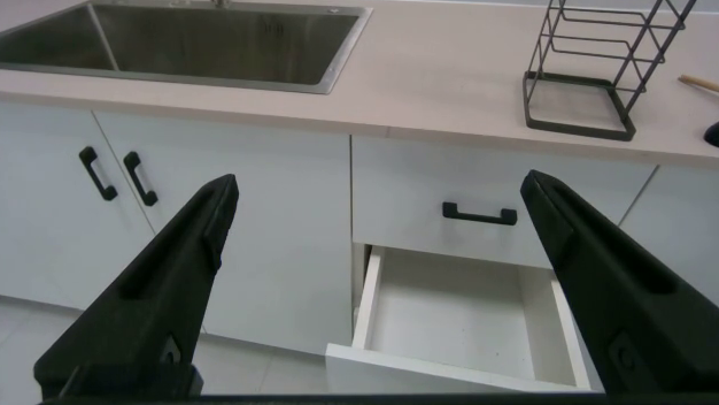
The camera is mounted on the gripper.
Point (331, 148) is how far from the camera (centimetres)?
Answer:
about 50.0 cm
Need depth of point (128, 363) from the camera. Answer in centimetres.
Answer:
about 6.4 cm
Work out how much farther point (255, 267) lies from the camera than point (350, 101) does. Answer in centimetres.
Answer:
about 20.4 cm
For my depth test, please say which of point (440, 329) and point (632, 272) is the farther object.
Answer:
point (440, 329)
